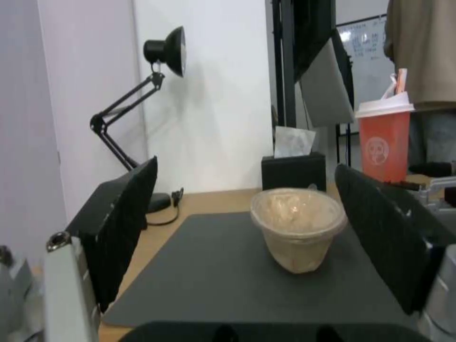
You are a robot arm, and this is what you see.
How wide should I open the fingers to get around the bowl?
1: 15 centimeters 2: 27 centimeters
1: 15 centimeters
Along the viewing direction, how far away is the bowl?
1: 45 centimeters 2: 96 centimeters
1: 45 centimeters
